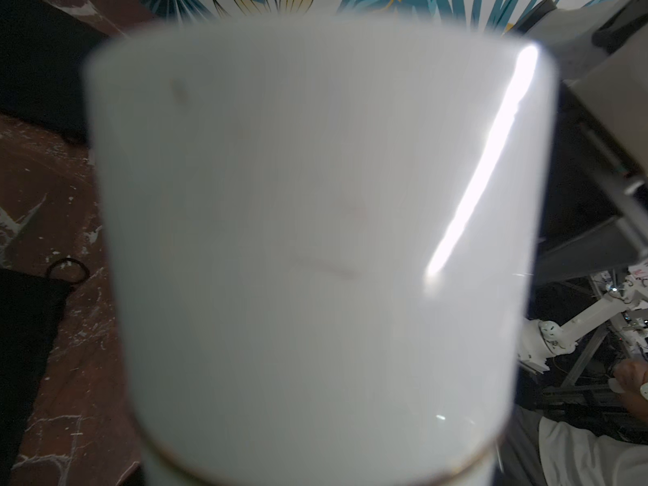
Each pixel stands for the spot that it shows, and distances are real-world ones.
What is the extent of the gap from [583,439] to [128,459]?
1162mm

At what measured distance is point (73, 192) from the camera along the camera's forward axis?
0.334 m

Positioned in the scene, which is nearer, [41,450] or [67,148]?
[41,450]

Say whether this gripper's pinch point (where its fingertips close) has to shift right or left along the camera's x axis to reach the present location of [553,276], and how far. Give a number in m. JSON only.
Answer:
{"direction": "right", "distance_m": 0.107}

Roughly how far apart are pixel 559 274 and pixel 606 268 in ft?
0.057

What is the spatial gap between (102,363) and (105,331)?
0.107 feet

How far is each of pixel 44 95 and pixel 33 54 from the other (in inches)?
2.57

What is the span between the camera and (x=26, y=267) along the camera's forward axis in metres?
0.283

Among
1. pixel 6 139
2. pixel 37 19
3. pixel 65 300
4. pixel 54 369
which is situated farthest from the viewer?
pixel 37 19

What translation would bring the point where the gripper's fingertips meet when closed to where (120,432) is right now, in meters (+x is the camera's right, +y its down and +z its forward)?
(-0.211, 0.137, 0.184)

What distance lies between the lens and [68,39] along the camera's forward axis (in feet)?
1.292

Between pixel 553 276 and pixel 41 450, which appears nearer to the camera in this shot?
pixel 553 276

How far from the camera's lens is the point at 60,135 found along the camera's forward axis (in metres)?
0.350

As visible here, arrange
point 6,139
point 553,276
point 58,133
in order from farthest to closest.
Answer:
point 58,133 → point 6,139 → point 553,276

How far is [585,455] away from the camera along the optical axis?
795 millimetres

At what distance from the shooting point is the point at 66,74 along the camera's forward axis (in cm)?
37.5

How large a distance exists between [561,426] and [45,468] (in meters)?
1.220

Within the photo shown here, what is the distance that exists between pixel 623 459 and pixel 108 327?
1.253 metres

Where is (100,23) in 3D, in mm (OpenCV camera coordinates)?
(-385, -353, 453)

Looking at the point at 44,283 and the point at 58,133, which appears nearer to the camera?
the point at 44,283

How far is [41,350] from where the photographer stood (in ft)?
0.863

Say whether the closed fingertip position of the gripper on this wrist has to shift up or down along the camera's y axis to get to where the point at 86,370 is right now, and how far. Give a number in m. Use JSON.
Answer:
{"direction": "down", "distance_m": 0.077}

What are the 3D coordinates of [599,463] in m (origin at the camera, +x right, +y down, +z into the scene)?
(0.759, 0.570, 0.782)

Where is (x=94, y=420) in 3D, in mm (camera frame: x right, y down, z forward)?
(-235, 170, 271)

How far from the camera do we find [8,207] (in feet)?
0.955

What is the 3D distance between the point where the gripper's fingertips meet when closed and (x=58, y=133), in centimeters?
46.9

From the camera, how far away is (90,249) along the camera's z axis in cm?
32.4
